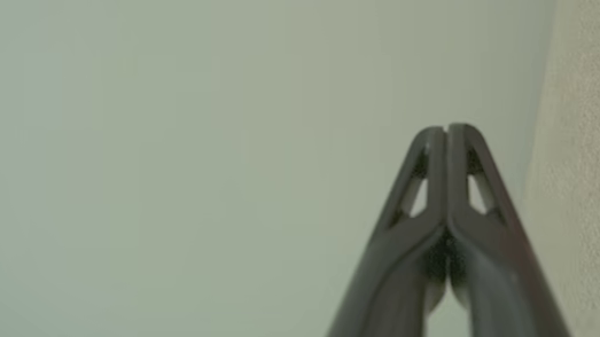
Question: Camera-to-spot at pixel column 166, row 30 range? Answer in centimeters. Number only.
Answer: 76.5

Question: Camera-to-spot at pixel column 257, row 131 range? Answer in centimeters. Number only.
Answer: 84.6

Question: Camera-to-spot at pixel column 207, row 308 range? Answer in centimeters. Number only.
Answer: 105.1

Question: Camera-to-spot at pixel column 447, row 1 range? Answer in centimeters. Number only.
Answer: 71.7

Question: Camera-to-spot at pixel column 236, row 321 range? Answer in centimeters. Number only.
Answer: 106.6

